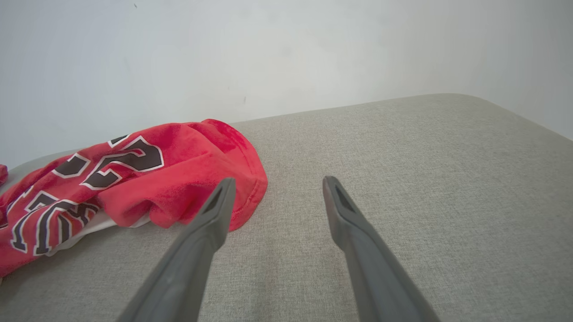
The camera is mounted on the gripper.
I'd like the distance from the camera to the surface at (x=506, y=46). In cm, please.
Its depth is about 48.3 centimetres.
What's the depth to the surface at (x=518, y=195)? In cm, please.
Looks like 18.5 centimetres.
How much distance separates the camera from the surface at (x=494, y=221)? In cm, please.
About 16.9 centimetres.
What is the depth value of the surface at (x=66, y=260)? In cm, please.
19.8 centimetres, roughly.
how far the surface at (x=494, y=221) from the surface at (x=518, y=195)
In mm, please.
~47 millimetres
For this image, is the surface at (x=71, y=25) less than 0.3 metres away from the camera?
nope
